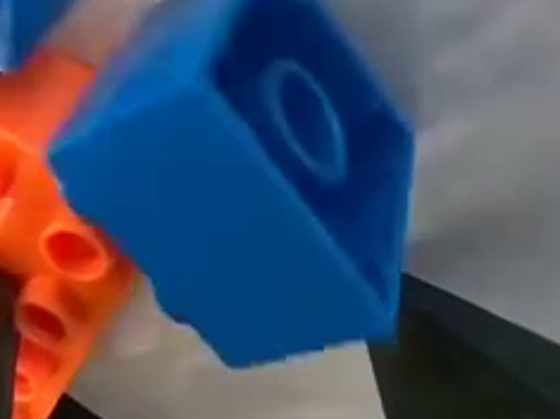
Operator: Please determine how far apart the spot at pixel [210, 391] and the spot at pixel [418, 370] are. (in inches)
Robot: 2.0 in
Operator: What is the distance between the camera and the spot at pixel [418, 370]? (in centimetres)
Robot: 9.5 cm
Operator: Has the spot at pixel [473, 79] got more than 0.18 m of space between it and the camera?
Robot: No
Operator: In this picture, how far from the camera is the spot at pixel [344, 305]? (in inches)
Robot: 2.9 in
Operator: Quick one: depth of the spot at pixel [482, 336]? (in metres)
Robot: 0.088 m
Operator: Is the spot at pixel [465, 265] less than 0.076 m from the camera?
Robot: No
